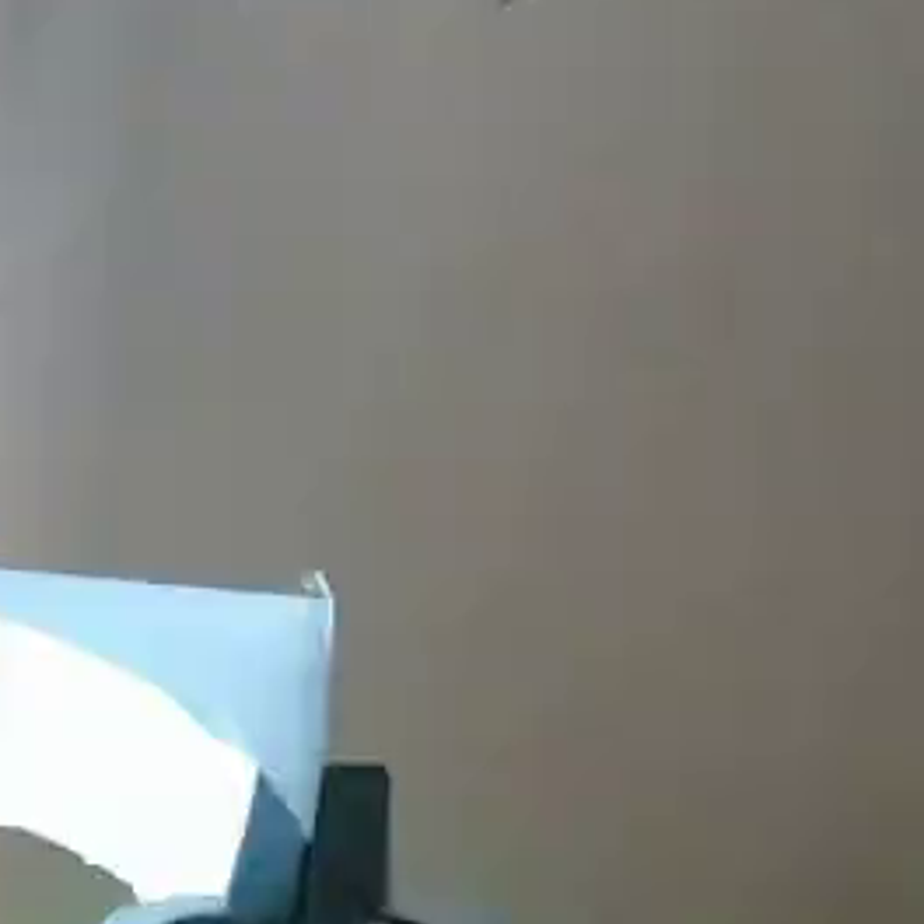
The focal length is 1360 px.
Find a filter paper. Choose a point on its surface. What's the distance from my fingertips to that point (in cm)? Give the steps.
Where the fingertips would meet: at (329, 827), depth: about 15.6 cm
Filter paper: at (138, 715), depth: about 18.0 cm
Forward = object depth - fingertip depth = 18.0 - 15.6 = 2.4 cm
Right of the fingertips: about -2.7 cm
Down from the fingertips: about -0.6 cm
Distance = sqrt(forward^2 + right^2 + down^2) = sqrt(2.4^2 + (-2.7)^2 + (-0.6)^2) = 3.7 cm
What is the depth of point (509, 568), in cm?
48.4
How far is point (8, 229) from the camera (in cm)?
44.7
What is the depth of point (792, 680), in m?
0.493
